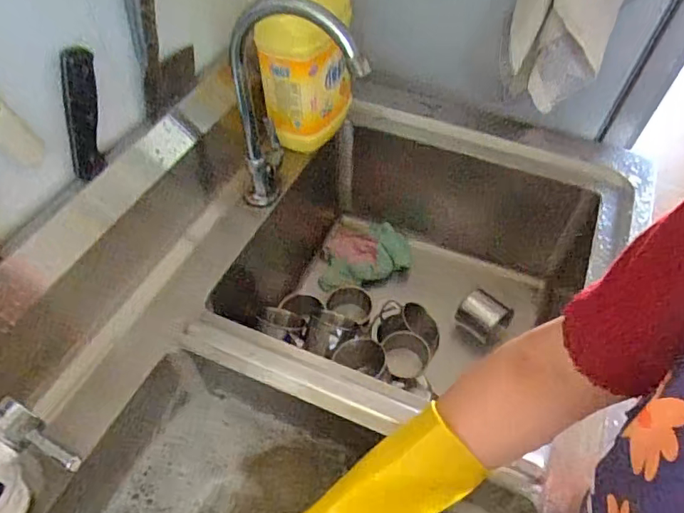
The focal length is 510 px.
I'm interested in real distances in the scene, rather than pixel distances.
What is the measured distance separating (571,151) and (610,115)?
8.9 centimetres

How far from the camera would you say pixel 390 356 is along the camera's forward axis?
2.615 ft

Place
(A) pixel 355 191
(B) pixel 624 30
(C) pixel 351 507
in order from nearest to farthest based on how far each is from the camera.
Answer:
(C) pixel 351 507 < (B) pixel 624 30 < (A) pixel 355 191

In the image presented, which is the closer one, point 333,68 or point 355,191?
point 333,68

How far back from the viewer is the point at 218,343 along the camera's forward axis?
0.58m

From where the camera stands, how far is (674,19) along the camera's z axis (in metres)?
0.65

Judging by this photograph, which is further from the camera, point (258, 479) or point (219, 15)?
point (219, 15)

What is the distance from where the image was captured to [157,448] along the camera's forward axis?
0.62 meters

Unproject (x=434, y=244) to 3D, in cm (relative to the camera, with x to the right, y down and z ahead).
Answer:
(18.4, -2.3, 99.4)

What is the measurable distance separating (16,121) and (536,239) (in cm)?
75.3

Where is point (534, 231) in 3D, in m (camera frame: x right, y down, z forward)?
(0.331, -0.042, 0.862)

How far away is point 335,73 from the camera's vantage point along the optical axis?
76.1 cm

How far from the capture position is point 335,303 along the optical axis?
88.2cm

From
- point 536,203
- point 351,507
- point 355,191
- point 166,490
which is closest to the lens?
point 351,507

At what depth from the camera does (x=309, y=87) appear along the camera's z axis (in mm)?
721

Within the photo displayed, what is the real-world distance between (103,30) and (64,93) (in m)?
0.07

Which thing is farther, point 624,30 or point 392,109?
point 392,109

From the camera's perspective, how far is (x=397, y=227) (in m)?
1.02

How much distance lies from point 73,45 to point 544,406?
52.2 cm

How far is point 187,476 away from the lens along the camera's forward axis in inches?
24.02

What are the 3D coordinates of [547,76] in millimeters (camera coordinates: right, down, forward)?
(314, -275, 766)

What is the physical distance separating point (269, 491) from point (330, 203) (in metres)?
0.58

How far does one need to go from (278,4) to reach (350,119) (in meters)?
0.37
